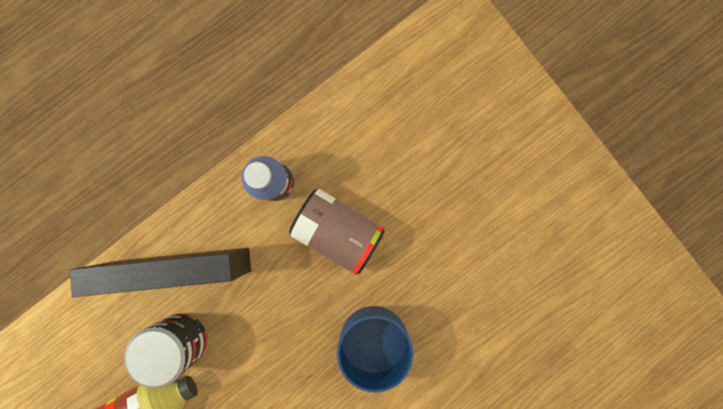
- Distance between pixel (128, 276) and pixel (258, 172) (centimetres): 20
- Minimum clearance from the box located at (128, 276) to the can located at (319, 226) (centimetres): 6
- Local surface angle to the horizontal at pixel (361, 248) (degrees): 1
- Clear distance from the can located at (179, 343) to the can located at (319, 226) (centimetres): 18
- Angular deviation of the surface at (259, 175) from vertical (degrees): 90
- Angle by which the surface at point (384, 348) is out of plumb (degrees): 90
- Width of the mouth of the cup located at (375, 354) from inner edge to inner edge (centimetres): 9
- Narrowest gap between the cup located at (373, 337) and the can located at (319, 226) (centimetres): 5
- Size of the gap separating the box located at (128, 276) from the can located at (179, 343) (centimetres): 5
